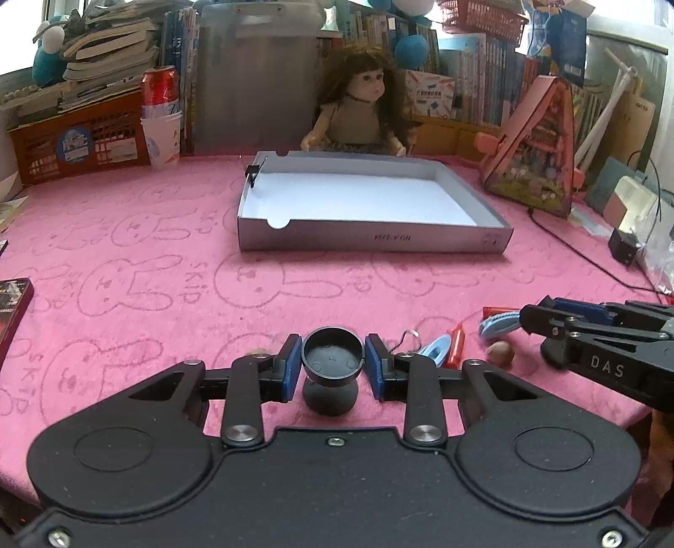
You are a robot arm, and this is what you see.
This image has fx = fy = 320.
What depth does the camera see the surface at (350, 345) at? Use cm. 16.1 centimetres
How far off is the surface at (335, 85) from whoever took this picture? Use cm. 46.4 centimetres
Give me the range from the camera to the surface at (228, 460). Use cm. 5.0 centimetres
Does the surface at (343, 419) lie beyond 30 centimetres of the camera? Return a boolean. false
